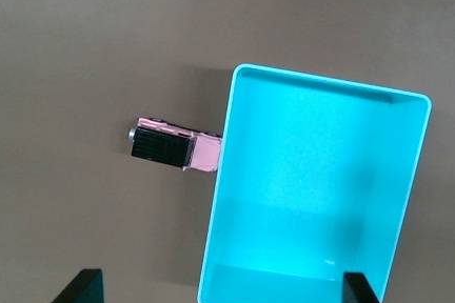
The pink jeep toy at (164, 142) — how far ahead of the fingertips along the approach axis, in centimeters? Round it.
38 centimeters

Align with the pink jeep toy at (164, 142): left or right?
Left

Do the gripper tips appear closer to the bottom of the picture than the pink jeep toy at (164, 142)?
Yes

